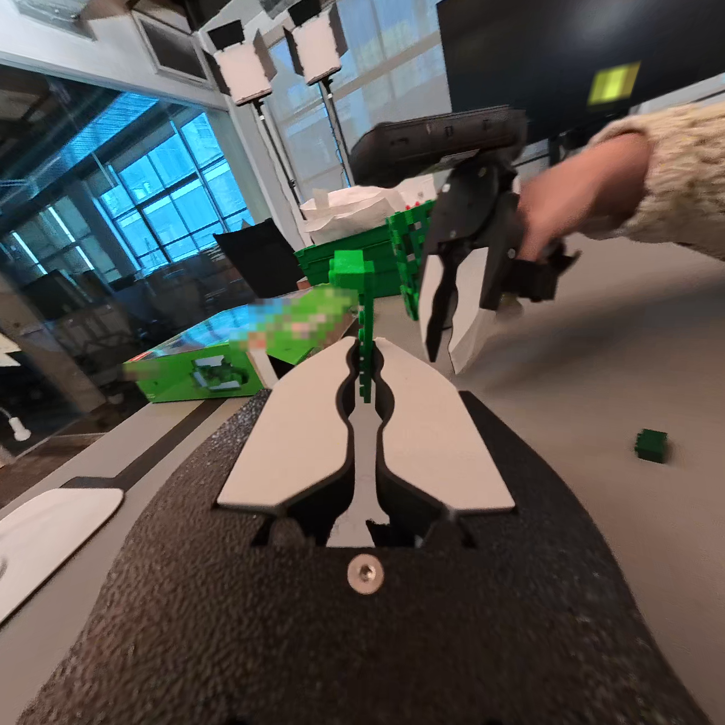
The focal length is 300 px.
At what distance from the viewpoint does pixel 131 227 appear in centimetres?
450.1

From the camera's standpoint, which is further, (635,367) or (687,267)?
(687,267)

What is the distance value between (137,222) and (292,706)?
5.979 meters

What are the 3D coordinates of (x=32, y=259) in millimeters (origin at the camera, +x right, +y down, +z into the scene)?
(-4140, -1287, 3818)

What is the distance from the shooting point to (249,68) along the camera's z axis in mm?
1540

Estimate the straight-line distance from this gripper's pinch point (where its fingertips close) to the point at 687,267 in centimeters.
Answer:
40.3

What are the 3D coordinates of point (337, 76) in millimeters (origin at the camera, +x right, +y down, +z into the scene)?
(-281, -3198, 3406)

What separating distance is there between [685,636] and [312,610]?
14.6 cm

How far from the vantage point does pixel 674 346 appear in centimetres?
22.9

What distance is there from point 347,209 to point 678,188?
440mm

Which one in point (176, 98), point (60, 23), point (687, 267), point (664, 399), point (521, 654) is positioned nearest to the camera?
point (521, 654)

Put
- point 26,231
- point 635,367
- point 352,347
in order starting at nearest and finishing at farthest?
point 352,347 → point 635,367 → point 26,231

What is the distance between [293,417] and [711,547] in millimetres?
176

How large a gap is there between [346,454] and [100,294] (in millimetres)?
4705

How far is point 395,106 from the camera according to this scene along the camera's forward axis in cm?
340.1

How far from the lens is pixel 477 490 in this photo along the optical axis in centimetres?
6.7

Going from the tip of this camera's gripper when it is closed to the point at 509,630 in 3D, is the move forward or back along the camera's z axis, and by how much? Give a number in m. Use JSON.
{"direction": "back", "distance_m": 0.100}

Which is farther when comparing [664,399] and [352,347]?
[664,399]

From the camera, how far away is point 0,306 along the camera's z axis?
2.739 metres

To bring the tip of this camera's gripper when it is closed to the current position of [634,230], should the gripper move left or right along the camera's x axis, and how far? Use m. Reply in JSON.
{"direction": "right", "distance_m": 0.188}

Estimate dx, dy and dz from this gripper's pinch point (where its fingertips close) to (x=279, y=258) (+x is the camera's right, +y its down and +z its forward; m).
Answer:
(-0.414, -0.508, 1.373)

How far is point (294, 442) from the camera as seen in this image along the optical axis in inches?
3.06

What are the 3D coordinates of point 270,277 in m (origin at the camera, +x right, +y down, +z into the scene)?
(-0.422, -0.391, 1.401)

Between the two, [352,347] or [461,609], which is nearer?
[461,609]

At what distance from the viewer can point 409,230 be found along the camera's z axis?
36.2cm

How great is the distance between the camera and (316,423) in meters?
0.083

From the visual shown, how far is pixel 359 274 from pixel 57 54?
360.0 centimetres
